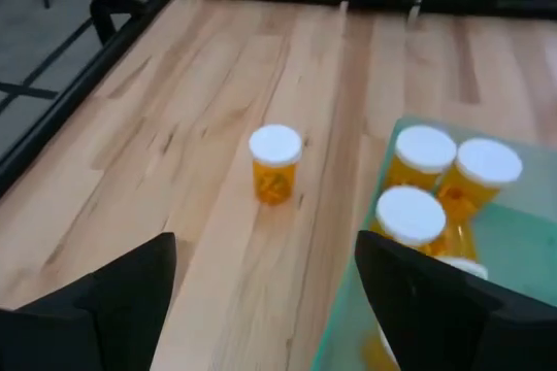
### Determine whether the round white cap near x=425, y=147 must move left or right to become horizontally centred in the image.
left

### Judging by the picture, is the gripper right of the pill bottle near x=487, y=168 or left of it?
left

